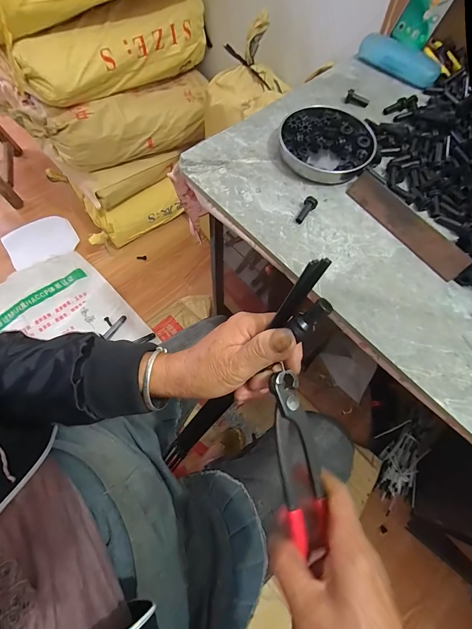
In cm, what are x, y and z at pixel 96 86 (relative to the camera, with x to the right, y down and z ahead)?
(-41.8, -68.4, 88.5)

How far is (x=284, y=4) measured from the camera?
4.316ft

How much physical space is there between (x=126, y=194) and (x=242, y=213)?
893mm

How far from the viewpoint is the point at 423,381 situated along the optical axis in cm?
33.1

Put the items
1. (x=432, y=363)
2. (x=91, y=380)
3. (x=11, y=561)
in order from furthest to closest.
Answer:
1. (x=432, y=363)
2. (x=91, y=380)
3. (x=11, y=561)

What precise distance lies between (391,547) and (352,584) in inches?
41.09

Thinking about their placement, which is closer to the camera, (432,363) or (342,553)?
(342,553)

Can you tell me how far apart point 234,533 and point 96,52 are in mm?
1180

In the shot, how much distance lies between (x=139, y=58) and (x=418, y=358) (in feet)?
3.746

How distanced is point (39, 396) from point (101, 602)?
157 mm

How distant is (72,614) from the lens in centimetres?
18.4

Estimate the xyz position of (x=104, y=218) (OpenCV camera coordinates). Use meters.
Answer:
(-0.535, -0.389, 1.201)

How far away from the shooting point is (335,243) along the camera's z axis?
39.9 centimetres

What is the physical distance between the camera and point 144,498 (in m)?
0.344

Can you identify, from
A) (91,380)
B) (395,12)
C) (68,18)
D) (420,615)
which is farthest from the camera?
(420,615)

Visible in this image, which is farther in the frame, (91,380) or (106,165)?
(106,165)

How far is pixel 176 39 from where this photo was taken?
0.981 metres

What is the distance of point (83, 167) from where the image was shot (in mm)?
1029

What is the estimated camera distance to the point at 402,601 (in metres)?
0.904

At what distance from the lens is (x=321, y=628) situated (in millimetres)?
172

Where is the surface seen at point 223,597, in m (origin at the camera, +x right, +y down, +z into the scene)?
(-0.015, 0.340, 0.353)

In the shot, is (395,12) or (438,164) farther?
(395,12)

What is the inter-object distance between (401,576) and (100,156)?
1.658 meters
